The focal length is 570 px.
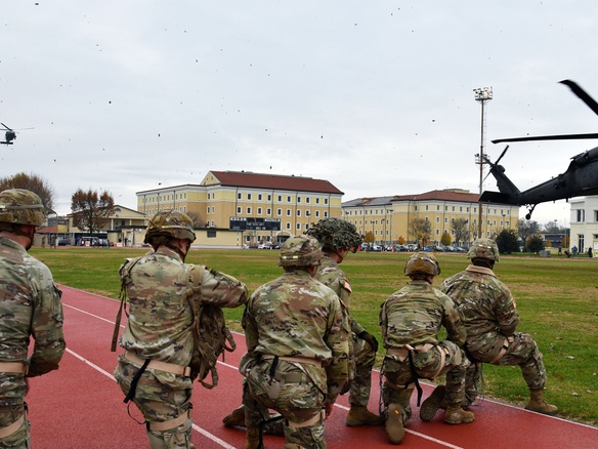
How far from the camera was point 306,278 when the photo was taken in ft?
16.7

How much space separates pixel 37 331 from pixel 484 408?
5647 millimetres

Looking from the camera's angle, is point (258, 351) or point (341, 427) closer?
point (258, 351)

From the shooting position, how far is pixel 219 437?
6.09 m

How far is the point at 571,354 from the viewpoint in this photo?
1070 centimetres

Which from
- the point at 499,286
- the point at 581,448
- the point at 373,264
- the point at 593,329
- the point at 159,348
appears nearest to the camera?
the point at 159,348

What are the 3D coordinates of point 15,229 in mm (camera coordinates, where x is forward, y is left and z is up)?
(4328, 2115, -42)

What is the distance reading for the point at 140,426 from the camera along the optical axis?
636 cm

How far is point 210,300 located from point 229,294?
0.17 metres

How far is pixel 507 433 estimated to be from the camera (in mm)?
6324

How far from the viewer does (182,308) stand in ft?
15.3

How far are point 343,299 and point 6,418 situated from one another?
312cm

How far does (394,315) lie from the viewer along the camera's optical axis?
20.9ft

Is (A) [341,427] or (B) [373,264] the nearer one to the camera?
(A) [341,427]

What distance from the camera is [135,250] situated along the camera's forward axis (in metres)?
75.6

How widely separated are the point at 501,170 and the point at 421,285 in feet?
85.8

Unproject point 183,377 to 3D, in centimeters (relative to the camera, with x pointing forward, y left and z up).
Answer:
(458, 93, -124)

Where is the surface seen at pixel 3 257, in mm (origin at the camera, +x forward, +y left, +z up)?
(4154, 2122, -246)

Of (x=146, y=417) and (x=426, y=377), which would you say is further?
(x=426, y=377)

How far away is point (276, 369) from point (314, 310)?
602 mm

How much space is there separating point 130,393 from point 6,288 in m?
1.22

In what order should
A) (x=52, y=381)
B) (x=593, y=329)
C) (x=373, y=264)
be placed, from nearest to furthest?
(x=52, y=381) < (x=593, y=329) < (x=373, y=264)

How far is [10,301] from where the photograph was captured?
161 inches
